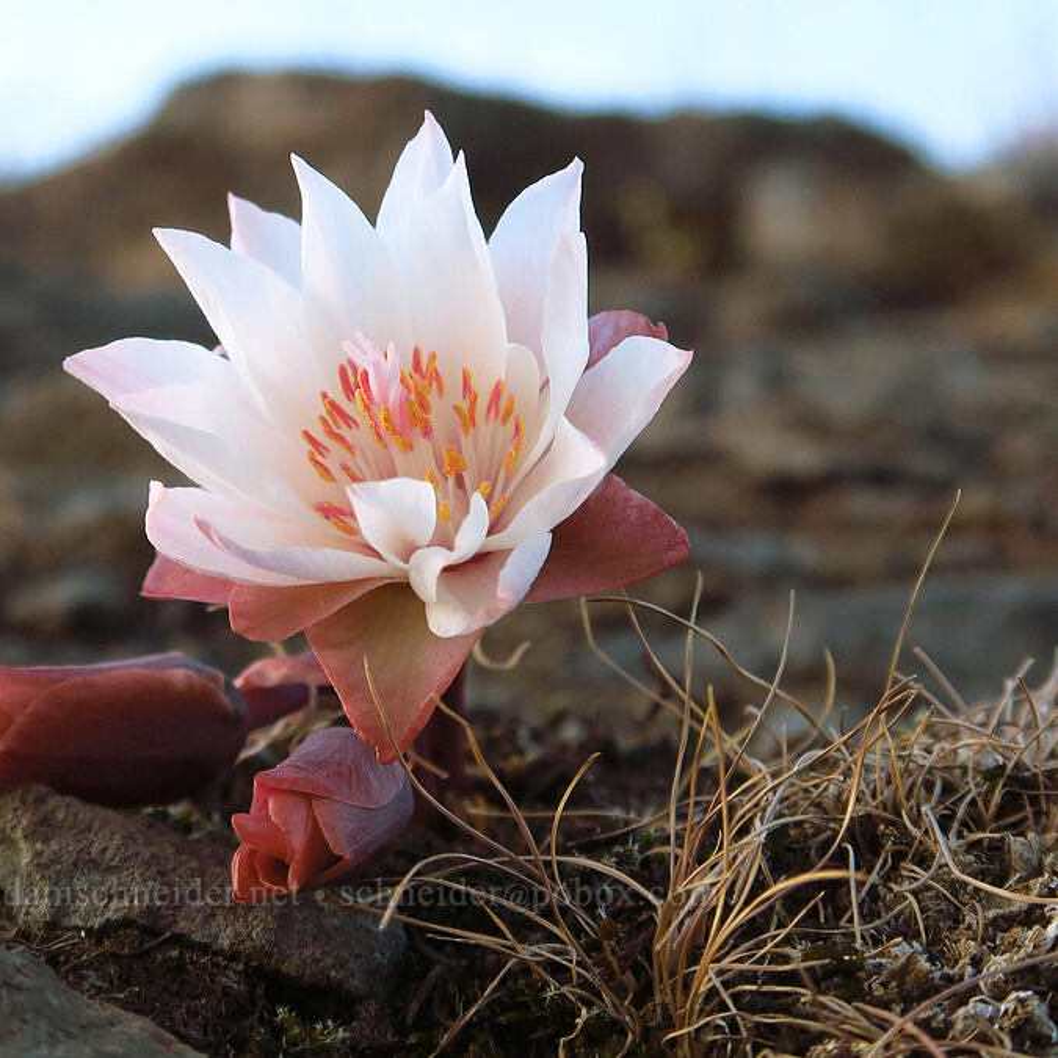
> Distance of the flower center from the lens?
Estimated at 6.6 in.
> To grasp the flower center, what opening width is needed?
Probably around 0.7 in.
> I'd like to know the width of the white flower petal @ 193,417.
roughly 0.4 in
